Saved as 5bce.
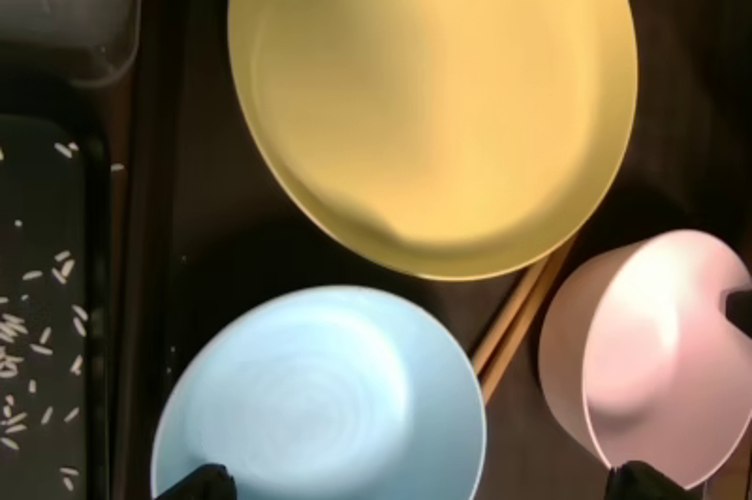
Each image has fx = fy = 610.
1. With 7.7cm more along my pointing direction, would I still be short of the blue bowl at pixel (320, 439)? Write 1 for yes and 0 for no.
1
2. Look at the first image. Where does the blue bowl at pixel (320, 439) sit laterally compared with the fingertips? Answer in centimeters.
left: 4.1
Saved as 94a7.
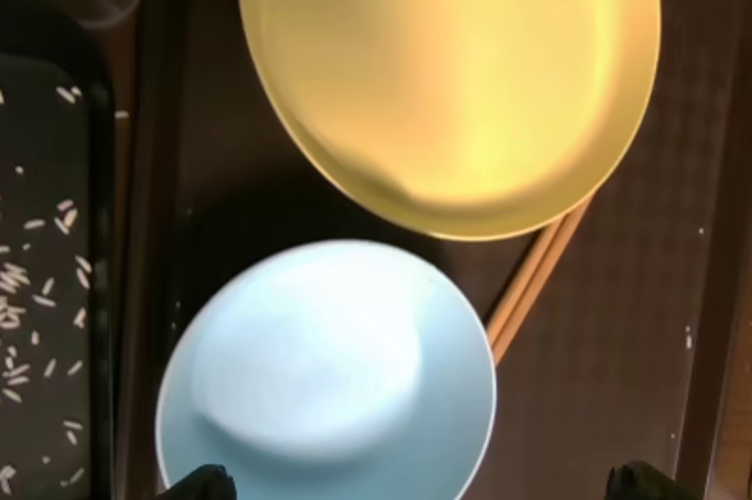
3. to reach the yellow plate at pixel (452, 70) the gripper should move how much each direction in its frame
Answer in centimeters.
right: 1.4; up: 3.8; forward: 20.0
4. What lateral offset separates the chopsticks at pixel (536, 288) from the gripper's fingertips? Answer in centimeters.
right: 5.6
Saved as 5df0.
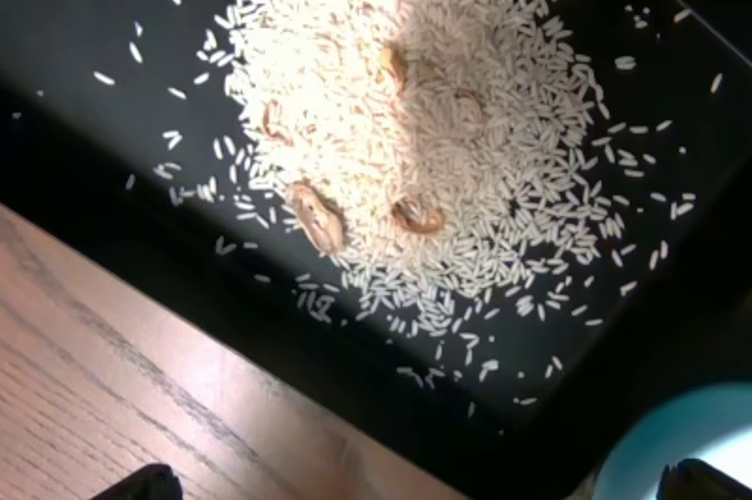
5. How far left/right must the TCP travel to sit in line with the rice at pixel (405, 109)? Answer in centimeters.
left: 0.4
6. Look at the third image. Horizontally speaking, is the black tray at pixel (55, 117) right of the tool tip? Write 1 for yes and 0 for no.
0
